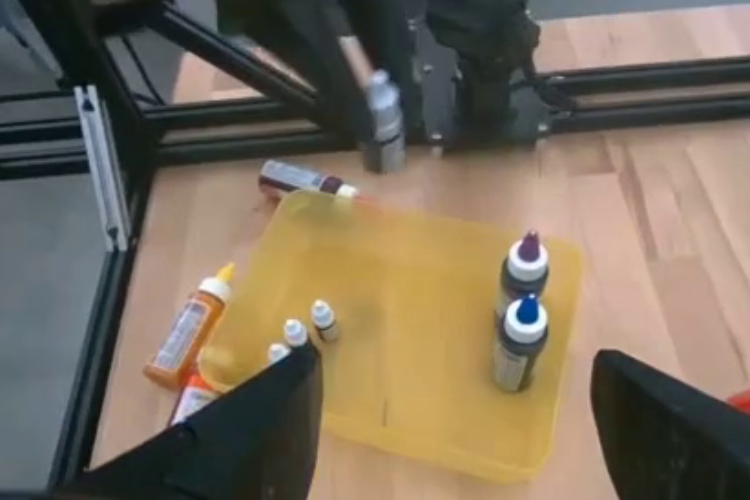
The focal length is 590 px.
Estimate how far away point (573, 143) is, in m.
0.61
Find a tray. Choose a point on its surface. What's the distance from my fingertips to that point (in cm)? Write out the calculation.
Where the fingertips would meet: pixel (462, 386), depth ~ 10.9 cm
Tray: pixel (426, 278), depth ~ 53.2 cm
Ahead = object depth - fingertip depth = 53.2 - 10.9 = 42.3 cm
Right of the fingertips ~ 0.8 cm
Down from the fingertips ~ -2.5 cm
Distance = sqrt(ahead**2 + right**2 + down**2) = sqrt(42.3**2 + 0.8**2 + (-2.5)**2) = 42.4 cm
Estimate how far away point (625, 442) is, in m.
0.09
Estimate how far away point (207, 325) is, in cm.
48.9
